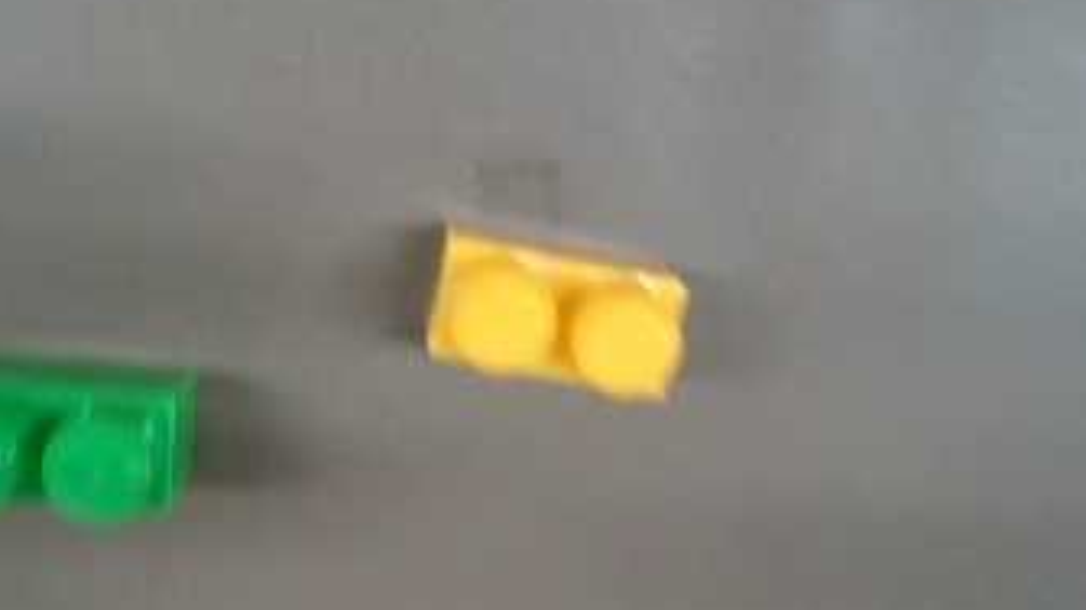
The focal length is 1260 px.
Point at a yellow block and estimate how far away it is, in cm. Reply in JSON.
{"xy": [526, 313], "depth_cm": 31.3}
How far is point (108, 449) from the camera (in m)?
0.309
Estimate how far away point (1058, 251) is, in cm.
36.6
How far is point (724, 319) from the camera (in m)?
0.363
